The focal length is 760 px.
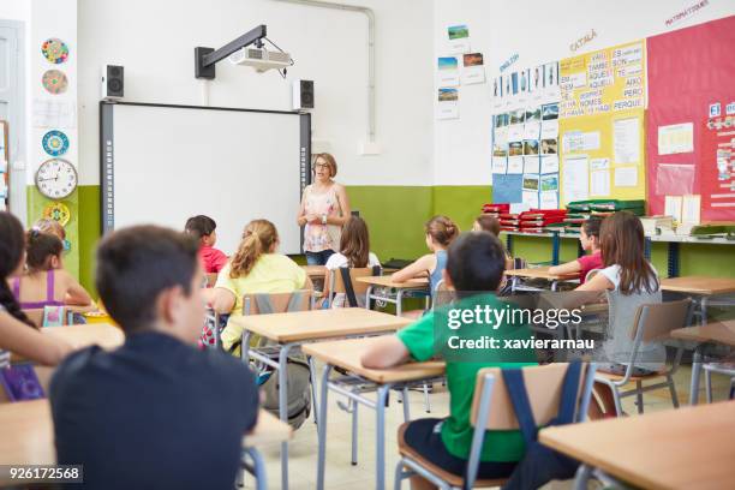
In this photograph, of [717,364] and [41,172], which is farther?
[41,172]

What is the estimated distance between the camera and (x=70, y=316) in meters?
3.57

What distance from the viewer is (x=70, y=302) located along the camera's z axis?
3750 millimetres

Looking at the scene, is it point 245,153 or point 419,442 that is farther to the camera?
point 245,153

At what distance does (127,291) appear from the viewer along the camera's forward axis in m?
1.39

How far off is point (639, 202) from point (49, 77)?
4695 millimetres

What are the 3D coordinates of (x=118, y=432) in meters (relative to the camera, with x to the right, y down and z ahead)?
(-0.44, 0.33, 1.34)

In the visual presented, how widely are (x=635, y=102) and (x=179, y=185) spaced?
153 inches

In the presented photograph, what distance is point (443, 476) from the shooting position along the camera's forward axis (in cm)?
217

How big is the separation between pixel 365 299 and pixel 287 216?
2.32m

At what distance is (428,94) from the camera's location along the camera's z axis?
26.2 ft

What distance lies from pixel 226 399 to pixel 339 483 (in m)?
2.01

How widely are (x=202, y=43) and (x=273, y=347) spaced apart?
13.0ft

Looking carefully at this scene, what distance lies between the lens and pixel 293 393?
371 cm

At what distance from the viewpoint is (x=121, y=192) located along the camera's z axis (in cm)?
640

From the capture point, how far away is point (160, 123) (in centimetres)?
655

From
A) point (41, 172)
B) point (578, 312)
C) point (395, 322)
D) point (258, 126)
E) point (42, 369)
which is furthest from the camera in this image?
point (258, 126)

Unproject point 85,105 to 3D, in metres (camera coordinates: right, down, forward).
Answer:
(-2.32, -1.15, 6.27)

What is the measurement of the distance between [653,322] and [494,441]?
1608 mm

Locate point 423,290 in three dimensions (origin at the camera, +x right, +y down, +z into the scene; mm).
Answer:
(386, 311, 5250)

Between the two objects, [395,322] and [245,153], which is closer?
[395,322]

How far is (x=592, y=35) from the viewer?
21.0ft

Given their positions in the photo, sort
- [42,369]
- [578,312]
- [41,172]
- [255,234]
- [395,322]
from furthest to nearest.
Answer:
1. [41,172]
2. [578,312]
3. [255,234]
4. [395,322]
5. [42,369]
